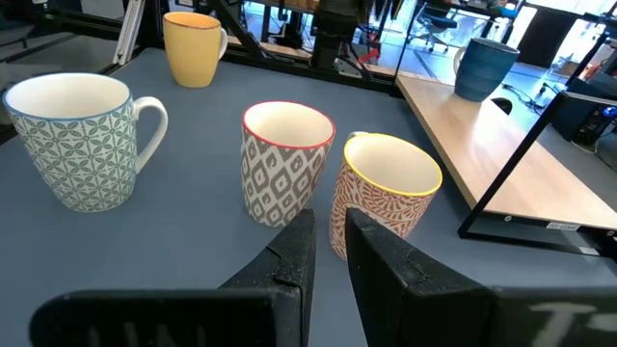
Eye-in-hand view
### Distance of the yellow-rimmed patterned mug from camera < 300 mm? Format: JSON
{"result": true}

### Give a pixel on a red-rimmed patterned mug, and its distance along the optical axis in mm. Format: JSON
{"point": [284, 159], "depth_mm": 252}

